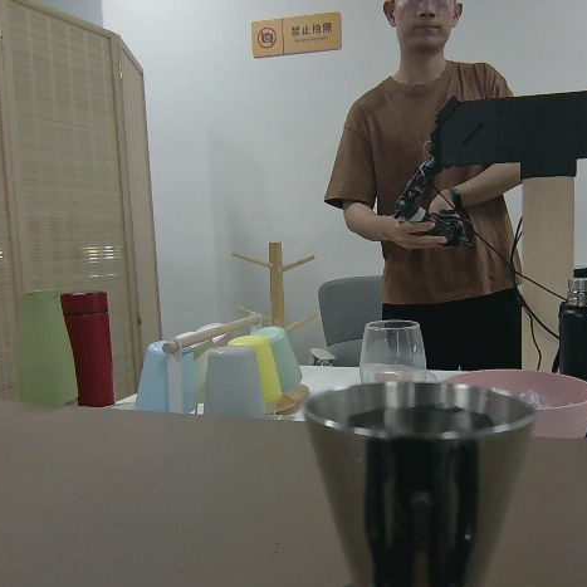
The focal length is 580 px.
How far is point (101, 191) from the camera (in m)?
1.834
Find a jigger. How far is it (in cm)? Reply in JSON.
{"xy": [419, 459], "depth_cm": 18.9}
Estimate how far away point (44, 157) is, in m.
1.637
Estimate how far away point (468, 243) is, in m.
1.420
